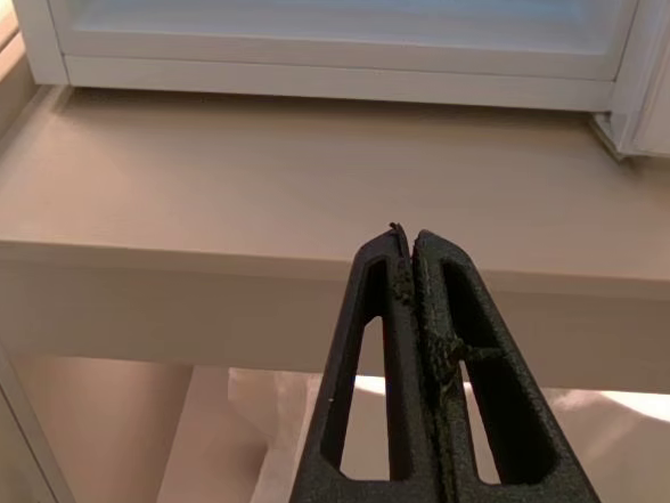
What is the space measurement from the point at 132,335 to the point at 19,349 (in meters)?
0.084

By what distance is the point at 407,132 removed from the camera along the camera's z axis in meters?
0.459

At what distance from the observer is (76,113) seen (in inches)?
18.63

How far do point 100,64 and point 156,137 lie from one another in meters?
0.059

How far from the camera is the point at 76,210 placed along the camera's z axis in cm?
40.4

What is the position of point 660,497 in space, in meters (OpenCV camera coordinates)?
(0.296, 0.224, 0.654)

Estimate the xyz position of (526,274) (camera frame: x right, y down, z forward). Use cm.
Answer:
(9.7, 1.2, 37.4)

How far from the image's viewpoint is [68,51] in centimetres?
46.0

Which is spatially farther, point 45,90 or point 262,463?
point 262,463

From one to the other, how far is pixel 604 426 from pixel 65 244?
0.465 meters

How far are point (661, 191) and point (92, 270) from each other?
0.320 meters

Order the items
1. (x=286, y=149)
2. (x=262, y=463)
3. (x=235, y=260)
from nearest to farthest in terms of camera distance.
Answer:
(x=235, y=260) < (x=286, y=149) < (x=262, y=463)

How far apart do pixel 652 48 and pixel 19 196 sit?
1.133ft

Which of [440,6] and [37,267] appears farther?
[440,6]

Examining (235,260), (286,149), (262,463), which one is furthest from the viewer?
(262,463)

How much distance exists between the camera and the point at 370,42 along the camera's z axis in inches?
17.47

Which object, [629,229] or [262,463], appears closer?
[629,229]

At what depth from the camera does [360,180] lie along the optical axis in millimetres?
425

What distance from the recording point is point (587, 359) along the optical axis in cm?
41.5

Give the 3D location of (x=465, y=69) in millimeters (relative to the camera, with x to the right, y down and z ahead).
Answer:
(78, -108, 449)

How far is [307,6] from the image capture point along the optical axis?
0.473m

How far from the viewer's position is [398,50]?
0.445 meters

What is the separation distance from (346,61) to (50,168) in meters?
0.183
